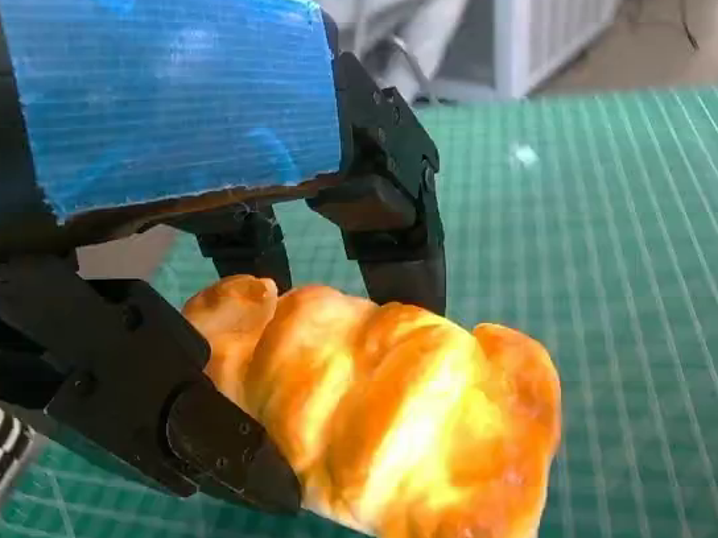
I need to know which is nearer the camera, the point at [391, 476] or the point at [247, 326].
The point at [391, 476].
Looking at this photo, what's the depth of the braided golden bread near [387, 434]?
91 millimeters.
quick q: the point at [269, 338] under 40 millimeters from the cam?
No.
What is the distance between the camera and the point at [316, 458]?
96 millimeters.
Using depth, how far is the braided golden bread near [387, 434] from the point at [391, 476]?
7 millimeters.
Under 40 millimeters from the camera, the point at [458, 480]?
No.
